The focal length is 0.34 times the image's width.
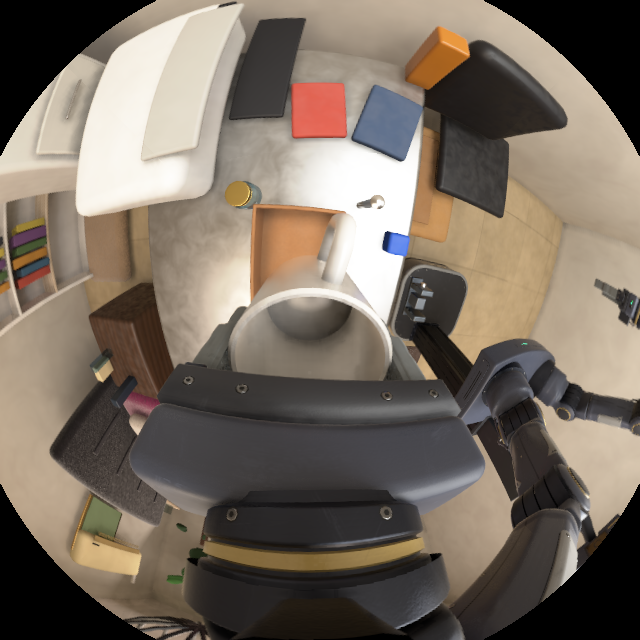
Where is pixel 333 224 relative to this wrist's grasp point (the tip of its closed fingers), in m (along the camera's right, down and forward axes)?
(0.016, -0.058, -0.046)

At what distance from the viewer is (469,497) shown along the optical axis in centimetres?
181.2

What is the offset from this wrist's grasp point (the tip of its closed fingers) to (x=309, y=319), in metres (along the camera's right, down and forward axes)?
(-0.002, -0.003, 0.036)

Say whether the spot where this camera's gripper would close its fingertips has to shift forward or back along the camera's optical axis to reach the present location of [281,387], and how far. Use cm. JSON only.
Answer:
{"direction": "back", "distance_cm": 9.3}

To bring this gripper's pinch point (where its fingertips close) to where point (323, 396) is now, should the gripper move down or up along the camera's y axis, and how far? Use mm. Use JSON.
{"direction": "down", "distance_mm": 23}

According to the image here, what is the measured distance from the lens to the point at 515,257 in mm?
1237

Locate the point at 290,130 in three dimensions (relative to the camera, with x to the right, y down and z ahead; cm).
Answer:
(-6.5, -41.9, 34.7)

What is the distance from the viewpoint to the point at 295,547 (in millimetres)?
23

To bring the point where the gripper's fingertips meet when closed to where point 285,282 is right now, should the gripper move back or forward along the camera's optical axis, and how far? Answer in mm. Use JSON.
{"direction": "back", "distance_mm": 58}

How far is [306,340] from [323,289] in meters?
0.122

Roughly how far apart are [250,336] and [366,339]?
8.0 cm

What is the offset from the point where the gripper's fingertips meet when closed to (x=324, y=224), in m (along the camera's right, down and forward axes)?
(0.018, -0.214, 0.284)

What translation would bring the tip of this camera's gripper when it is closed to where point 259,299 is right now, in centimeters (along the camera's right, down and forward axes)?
(-2.1, -1.2, -6.5)

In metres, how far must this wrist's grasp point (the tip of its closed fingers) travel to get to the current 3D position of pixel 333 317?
0.042

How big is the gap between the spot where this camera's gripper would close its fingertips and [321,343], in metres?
0.045

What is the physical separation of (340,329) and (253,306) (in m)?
0.121

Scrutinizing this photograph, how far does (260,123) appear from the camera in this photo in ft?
1.089

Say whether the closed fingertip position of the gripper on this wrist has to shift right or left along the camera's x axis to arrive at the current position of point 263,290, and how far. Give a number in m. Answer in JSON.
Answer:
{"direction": "left", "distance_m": 0.023}

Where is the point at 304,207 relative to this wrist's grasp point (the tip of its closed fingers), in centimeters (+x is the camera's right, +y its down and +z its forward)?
(-2.1, -21.2, 20.2)

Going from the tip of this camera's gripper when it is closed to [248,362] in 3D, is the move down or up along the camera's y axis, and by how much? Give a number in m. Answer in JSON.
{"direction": "down", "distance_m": 0.025}
